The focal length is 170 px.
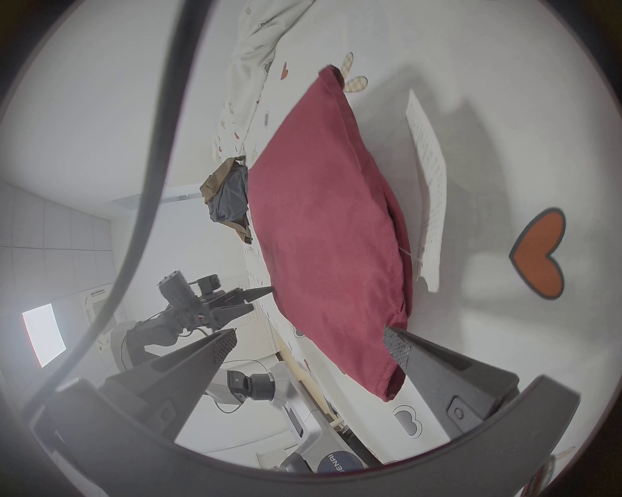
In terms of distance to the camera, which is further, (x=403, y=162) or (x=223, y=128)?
(x=223, y=128)

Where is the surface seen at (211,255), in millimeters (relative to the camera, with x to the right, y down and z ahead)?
(-2027, 139, 3141)

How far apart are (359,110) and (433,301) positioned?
0.169m

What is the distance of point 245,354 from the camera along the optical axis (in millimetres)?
2722

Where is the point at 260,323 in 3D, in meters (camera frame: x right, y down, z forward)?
(-0.932, 1.372, 2.902)

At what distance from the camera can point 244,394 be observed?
36.7cm

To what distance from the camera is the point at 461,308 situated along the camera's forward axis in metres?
0.082

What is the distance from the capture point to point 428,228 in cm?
9.5

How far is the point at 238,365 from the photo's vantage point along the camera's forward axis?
2.646 m

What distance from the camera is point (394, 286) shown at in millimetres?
92

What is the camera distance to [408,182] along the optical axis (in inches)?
4.10

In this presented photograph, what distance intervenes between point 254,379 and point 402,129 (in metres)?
0.612

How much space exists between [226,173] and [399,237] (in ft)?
2.632

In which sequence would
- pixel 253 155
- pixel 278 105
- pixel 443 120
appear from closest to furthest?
pixel 443 120 < pixel 278 105 < pixel 253 155

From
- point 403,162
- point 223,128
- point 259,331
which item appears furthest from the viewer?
point 259,331

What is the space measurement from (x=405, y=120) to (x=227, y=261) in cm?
364.6

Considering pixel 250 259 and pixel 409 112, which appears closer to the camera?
pixel 409 112

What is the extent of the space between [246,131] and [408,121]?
29.11 inches

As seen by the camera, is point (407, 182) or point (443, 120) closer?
point (443, 120)

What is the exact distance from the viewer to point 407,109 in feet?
0.282

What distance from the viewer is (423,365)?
5.4 centimetres

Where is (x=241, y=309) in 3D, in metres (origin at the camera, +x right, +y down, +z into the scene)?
(-0.107, 0.094, 0.241)

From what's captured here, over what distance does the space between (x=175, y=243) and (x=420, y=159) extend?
12.882ft
